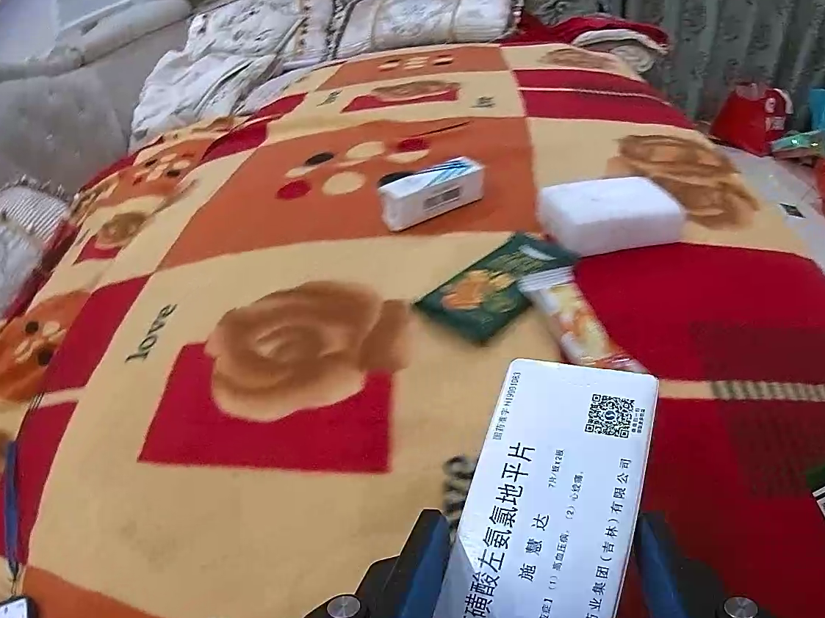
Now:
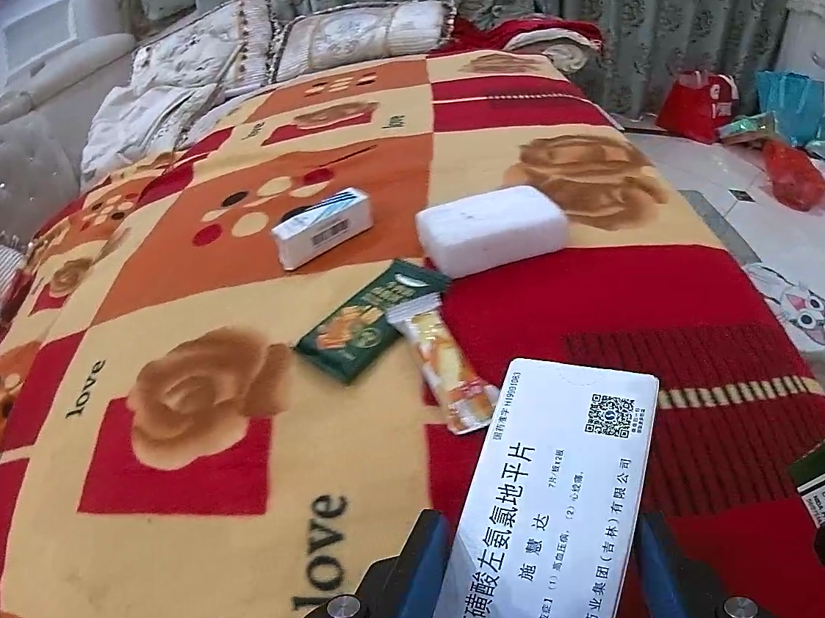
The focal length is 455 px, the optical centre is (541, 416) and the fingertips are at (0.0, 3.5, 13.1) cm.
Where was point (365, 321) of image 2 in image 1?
[495, 286]
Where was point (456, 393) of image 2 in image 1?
[600, 364]
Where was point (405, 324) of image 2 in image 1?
[540, 293]
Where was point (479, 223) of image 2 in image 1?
[606, 206]
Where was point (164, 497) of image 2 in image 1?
[255, 449]
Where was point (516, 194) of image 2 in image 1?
[634, 183]
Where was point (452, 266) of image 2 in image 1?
[580, 244]
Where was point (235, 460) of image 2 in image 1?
[348, 414]
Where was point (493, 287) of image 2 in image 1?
[616, 269]
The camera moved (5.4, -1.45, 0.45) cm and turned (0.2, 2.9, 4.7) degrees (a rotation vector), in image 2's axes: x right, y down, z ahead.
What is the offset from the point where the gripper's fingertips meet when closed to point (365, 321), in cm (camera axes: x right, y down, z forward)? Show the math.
Same point in image 1: (495, 286)
Lens distortion: too large to triangulate
Depth: about 23.4 cm
Right of the camera: about -9.7 cm
Down from the camera: about -5.2 cm
Offset = (right, down, depth) - fingertips = (-9.7, -5.2, 23.4) - (0.0, 3.5, 13.1) = (-9.7, -8.7, 10.3) cm
If I closed now, would that point be between the fingertips? no
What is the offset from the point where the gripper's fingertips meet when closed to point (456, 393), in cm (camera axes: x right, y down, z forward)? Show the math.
Same point in image 1: (600, 364)
Lens distortion: small
Without the rotation = (600, 364) rotated by (-0.2, -2.9, -4.7) degrees = (572, 362)
Parallax in x = 572 - 456 = 116 px
Pixels from centre = 572 - 541 = 31 px
Depth = (focal length * move right - pixels from centre * move ahead) / parallax = (455 * 5.4 - 31 * 0.45) / 116 = (2457 - 13.95) / 116 = 2443.05 / 116 = 21.1 cm
Right of the camera = (x - centre x) * depth / focal length = (456 - 541) * 21.1 / 455 = -3.9 cm
Down from the camera = (y - centre y) * depth / focal length = (393 - 416) * 21.1 / 455 = -1.1 cm
Offset = (right, down, depth) - fingertips = (-3.9, -1.1, 21.1) - (0.0, 3.5, 13.1) = (-3.9, -4.6, 8.0) cm
If I closed now, would that point be between the fingertips? no
